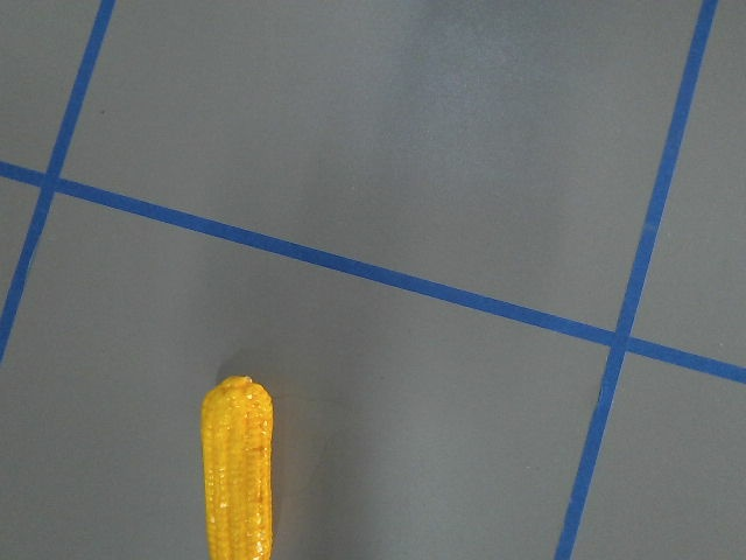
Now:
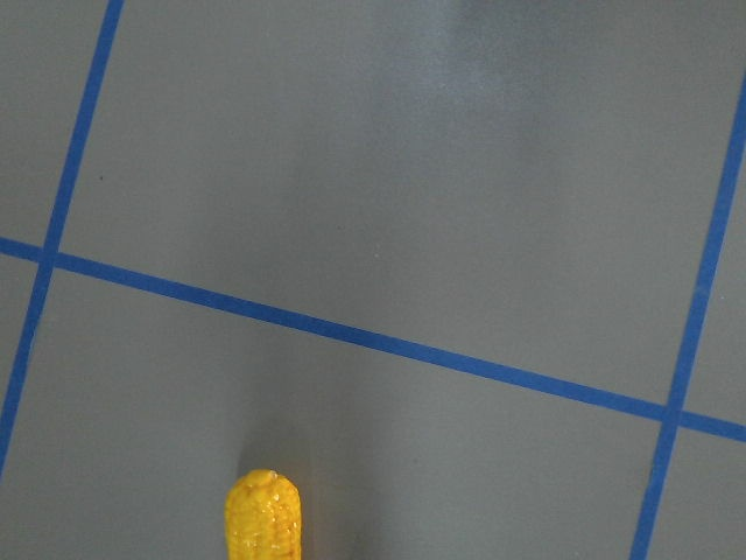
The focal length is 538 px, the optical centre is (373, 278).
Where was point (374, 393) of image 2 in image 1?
[346, 314]
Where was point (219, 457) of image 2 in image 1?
[201, 370]
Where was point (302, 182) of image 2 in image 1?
[286, 119]
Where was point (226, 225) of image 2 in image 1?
[215, 156]
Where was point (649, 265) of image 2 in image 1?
[602, 202]
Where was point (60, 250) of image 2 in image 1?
[61, 176]
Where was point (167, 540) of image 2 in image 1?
[149, 446]
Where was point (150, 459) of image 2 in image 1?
[137, 369]
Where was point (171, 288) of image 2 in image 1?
[163, 212]
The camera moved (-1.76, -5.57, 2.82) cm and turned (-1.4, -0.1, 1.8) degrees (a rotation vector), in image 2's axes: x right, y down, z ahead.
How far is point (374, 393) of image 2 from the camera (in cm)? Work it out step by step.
Same point in image 1: (346, 314)
Lens distortion: small
Without the rotation = (346, 314) rotated by (1.4, 0.1, -1.8) degrees = (348, 302)
Disparity in y = 302 - 393 = -91 px
Pixels from centre = 302 - 278 = 24 px
Depth = (focal length * move down - pixels from centre * move ahead) / disparity = (538 * (-5.57) - 24 * 2.82) / (-91) = (-2996.66 - 67.68) / (-91) = -3064.34 / (-91) = 33.7 cm
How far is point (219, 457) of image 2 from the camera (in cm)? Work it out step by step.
Same point in image 1: (201, 370)
Lens distortion: small
Without the rotation = (201, 370) rotated by (1.4, 0.1, -1.8) degrees = (205, 362)
Disparity in y = 362 - 457 = -95 px
Pixels from centre = 362 - 278 = 84 px
Depth = (focal length * move down - pixels from centre * move ahead) / disparity = (538 * (-5.57) - 84 * 2.82) / (-95) = (-2996.66 - 236.88) / (-95) = -3233.54 / (-95) = 34.0 cm
